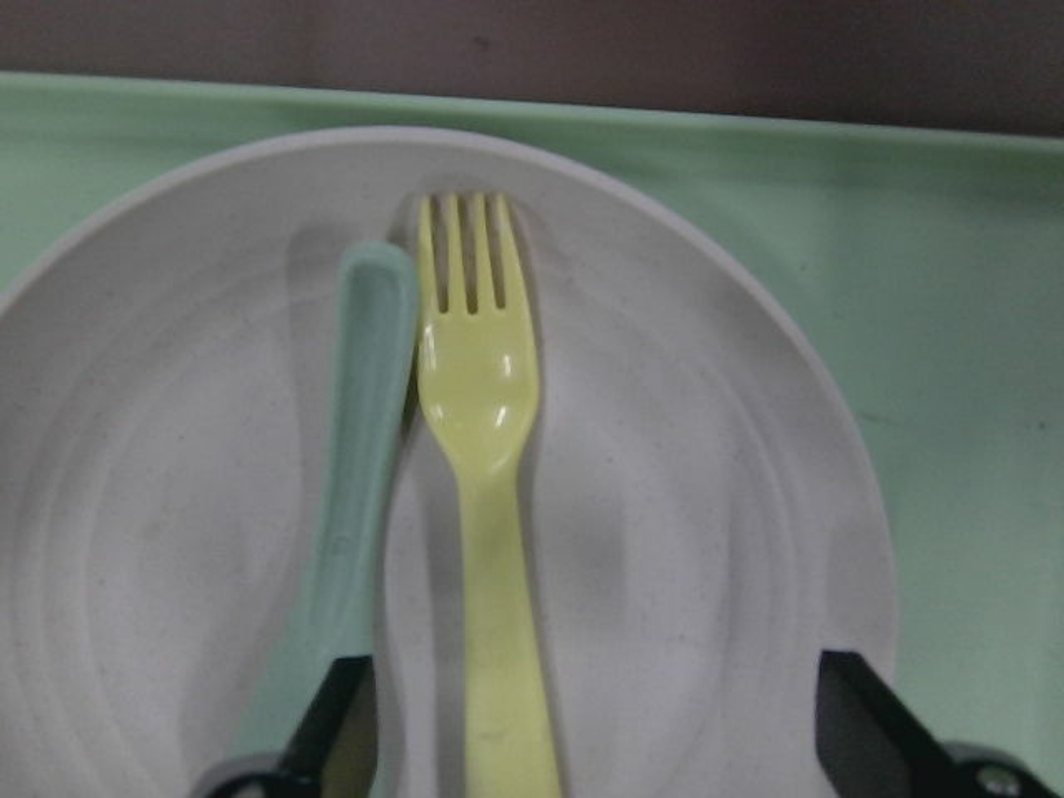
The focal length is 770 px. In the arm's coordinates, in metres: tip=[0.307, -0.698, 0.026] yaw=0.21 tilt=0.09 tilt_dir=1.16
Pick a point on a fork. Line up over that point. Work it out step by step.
Fork: at (477, 373)
Where the gripper would land: (584, 650)
Gap right in the picture ~ -0.022 m
Gap up in the picture ~ 0.064 m
Picture right, in the arm's axes = (cos(yaw), sin(yaw)) = (cos(0.21), sin(0.21)) = (0.978, 0.208)
Picture up, in the arm's axes = (-sin(yaw), cos(yaw)) = (-0.208, 0.978)
Move = gap right * picture right + gap up * picture up = -0.022 * (0.978, 0.208) + 0.064 * (-0.208, 0.978) = (-0.035, 0.058) m
New position = tip + move = (0.307, -0.698) + (-0.035, 0.058) = (0.272, -0.640) m
Distance to move = sqrt((-0.035)**2 + 0.058**2) = 0.068 m
Lined up to begin with (within 0.02 m)? 0.068 >= 0.02, so no
